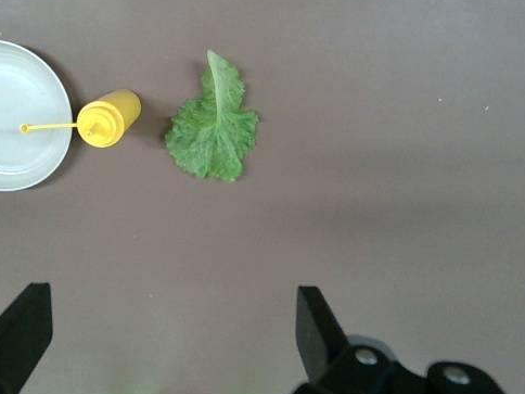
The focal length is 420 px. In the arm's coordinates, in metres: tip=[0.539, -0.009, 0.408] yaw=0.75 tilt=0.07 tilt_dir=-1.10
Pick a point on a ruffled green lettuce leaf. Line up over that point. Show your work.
Ruffled green lettuce leaf: at (213, 125)
Where the gripper would land: (200, 133)
Error right in the picture ≈ 0.017 m
Error up in the picture ≈ 0.011 m
Picture right, in the arm's axes = (cos(yaw), sin(yaw)) = (cos(0.75), sin(0.75)) = (0.732, 0.682)
Picture up, in the arm's axes = (-sin(yaw), cos(yaw)) = (-0.682, 0.732)
Move = error right × picture right + error up × picture up = 0.017 × (0.732, 0.682) + 0.011 × (-0.682, 0.732) = (0.005, 0.020) m
Target = tip + move = (0.539, -0.009) + (0.005, 0.020) = (0.544, 0.011) m
Distance to move = √(0.005² + 0.020²) = 0.021 m
Already lined up (within 0.02 m)? 0.021 ≥ 0.02, so no
